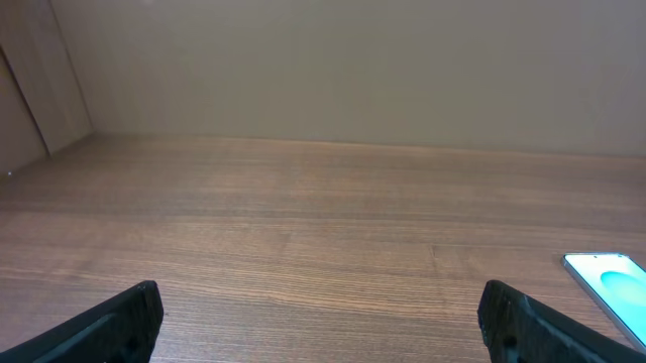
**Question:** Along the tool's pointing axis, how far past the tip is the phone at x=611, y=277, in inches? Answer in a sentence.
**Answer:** The gripper's remaining advance to be level with the phone at x=611, y=277 is 7.1 in.

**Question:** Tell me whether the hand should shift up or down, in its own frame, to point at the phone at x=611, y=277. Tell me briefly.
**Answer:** Go down.

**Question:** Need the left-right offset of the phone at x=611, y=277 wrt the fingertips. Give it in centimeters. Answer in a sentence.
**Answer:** With respect to the gripper tips, the lateral displacement of the phone at x=611, y=277 is 29.1 cm right.

